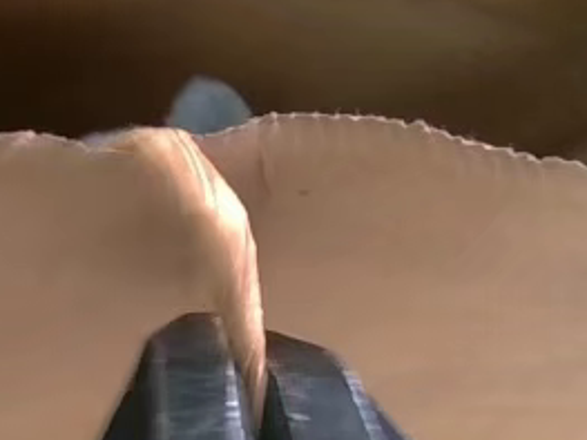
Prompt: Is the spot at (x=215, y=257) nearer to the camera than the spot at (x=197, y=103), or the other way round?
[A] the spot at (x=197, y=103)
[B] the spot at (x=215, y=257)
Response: [B] the spot at (x=215, y=257)

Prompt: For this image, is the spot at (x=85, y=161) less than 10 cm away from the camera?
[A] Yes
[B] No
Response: [A] Yes

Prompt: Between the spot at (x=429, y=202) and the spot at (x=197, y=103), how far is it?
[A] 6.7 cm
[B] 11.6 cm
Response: [B] 11.6 cm

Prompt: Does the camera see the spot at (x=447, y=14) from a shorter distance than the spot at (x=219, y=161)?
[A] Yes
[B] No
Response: [B] No

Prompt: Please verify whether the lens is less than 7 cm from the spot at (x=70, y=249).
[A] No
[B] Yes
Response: [A] No

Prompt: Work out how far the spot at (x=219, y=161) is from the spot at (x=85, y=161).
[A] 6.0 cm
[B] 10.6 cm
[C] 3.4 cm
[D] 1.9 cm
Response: [D] 1.9 cm

